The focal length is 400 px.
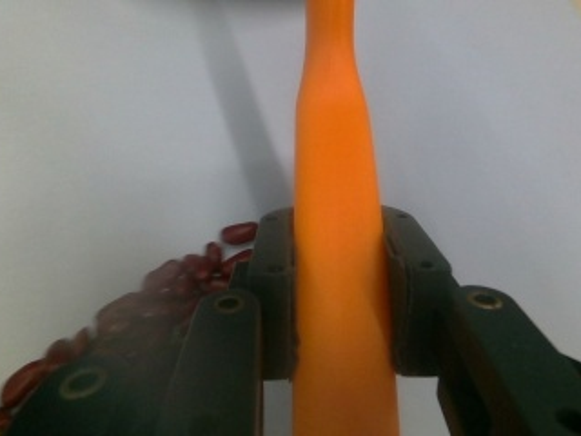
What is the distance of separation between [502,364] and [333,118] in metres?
0.068

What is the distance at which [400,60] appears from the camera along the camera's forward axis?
0.218 meters

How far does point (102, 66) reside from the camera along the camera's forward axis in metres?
0.186

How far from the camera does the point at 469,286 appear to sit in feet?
0.240

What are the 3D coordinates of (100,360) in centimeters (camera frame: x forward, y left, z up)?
(6.2, 2.9, -2.2)

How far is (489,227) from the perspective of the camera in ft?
0.596

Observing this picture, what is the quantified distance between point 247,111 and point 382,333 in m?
0.136

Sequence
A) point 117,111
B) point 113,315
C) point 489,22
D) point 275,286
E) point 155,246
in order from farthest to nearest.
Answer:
point 489,22 → point 117,111 → point 155,246 → point 113,315 → point 275,286

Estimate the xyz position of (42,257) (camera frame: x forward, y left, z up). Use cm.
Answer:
(14.7, 9.1, -1.4)

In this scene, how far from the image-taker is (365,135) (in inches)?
4.07

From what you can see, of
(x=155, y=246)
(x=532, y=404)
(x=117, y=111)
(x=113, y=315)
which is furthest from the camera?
(x=117, y=111)

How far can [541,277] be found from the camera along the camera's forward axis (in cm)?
17.5

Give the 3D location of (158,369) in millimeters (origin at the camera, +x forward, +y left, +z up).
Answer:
(64, 21, -25)

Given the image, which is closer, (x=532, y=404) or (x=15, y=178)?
(x=532, y=404)

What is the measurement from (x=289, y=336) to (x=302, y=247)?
0.021 m

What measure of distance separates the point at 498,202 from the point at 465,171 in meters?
0.021

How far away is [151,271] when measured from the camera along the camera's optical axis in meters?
0.150

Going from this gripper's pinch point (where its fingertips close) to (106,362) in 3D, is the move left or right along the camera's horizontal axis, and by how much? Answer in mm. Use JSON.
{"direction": "left", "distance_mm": 40}

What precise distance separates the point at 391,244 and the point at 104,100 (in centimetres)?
15.2

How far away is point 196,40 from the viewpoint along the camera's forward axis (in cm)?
20.2

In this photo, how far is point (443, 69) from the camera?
220 mm

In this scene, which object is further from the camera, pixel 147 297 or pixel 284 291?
pixel 147 297

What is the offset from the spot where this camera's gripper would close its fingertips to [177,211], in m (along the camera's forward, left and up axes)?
(0.050, 0.057, 0.009)

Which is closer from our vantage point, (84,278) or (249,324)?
(249,324)

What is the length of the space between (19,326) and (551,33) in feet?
1.066

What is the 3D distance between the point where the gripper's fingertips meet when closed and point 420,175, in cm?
9.5

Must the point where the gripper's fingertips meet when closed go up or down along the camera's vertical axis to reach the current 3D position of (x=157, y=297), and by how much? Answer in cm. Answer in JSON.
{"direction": "down", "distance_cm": 2.1}
